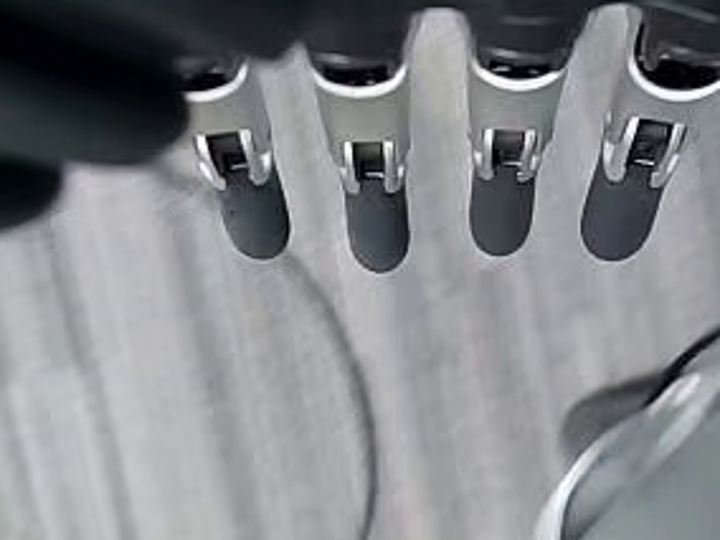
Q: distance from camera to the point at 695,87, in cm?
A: 14.0 cm
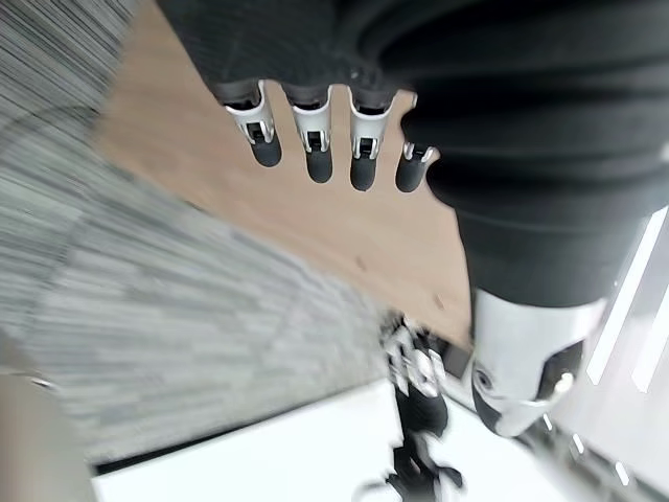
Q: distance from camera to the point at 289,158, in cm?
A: 41.0 cm
